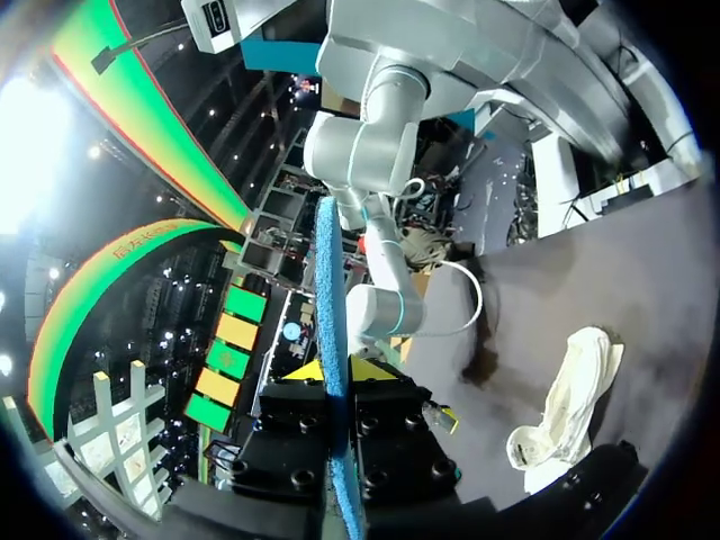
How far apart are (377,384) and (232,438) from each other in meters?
8.18

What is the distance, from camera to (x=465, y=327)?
25.43 inches

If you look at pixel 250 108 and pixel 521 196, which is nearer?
pixel 521 196

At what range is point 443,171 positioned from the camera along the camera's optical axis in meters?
3.29

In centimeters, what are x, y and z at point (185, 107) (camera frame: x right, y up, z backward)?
(-330.2, 321.0, -301.7)

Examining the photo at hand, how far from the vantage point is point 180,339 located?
5198mm

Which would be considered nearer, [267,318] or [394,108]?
[394,108]

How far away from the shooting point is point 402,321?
0.47m

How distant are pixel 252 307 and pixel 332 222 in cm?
679.2

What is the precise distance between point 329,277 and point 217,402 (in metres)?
7.64

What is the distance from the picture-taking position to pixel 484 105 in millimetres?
885

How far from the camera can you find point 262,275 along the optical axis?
2.28m

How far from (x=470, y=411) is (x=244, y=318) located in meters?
6.65

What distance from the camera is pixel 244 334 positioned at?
6124mm

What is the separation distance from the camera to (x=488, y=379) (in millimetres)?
465

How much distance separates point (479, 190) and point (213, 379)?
24.801ft

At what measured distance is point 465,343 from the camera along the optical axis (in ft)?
2.06

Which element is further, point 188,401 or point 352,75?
point 188,401

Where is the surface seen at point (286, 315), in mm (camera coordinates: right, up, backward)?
(-1681, -1204, -5935)

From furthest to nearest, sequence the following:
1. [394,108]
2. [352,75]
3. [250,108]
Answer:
[250,108] > [352,75] > [394,108]

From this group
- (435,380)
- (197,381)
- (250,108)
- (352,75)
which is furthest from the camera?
(197,381)

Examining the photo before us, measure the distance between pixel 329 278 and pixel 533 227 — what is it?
1407 millimetres

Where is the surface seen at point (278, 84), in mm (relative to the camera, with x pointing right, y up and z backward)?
(-2113, 5339, -5145)
